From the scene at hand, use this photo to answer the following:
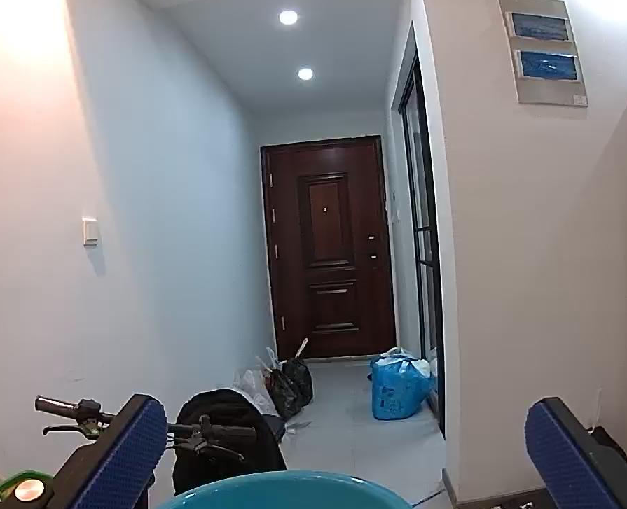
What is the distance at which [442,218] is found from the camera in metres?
1.61

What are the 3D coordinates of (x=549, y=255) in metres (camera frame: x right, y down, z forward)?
(0.867, -0.005, 1.419)

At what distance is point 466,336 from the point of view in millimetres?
1463

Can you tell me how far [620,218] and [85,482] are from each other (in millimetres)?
1816

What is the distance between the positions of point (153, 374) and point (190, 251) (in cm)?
78.8

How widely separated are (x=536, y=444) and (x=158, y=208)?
201.5cm

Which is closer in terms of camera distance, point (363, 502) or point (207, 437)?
point (363, 502)

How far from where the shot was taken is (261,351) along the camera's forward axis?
355.4cm

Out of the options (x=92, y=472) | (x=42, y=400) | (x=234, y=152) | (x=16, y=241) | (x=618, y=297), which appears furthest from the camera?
(x=234, y=152)

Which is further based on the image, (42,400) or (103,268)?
(103,268)

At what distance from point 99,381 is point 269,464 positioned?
2.120 feet

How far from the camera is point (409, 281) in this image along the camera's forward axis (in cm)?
338.5

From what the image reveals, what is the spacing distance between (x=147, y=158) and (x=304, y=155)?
2.49 meters

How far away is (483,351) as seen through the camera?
4.779 ft

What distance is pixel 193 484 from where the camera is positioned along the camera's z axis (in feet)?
3.66

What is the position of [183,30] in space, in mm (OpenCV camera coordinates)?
(-764, -1297, 2175)

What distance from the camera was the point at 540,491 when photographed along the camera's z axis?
4.630 ft

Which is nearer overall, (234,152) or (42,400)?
(42,400)

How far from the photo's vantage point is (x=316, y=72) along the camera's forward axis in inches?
120.01

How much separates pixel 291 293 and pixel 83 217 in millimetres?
2983

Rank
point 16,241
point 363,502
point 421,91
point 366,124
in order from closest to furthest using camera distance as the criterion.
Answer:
point 363,502, point 16,241, point 421,91, point 366,124

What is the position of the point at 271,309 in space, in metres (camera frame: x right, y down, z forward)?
(-0.406, 0.522, 4.108)

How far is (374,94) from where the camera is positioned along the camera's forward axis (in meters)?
3.57
